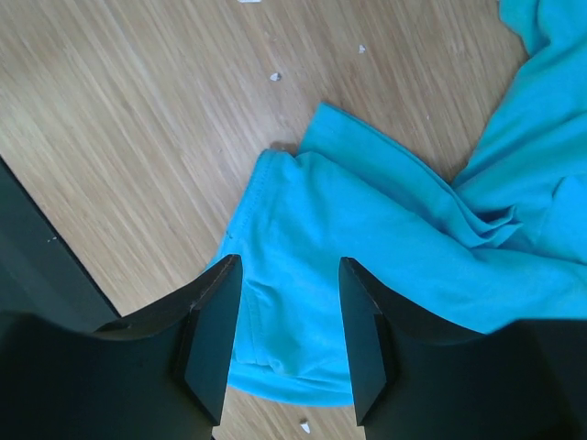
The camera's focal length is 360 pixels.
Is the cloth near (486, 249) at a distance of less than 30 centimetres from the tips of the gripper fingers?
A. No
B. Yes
B.
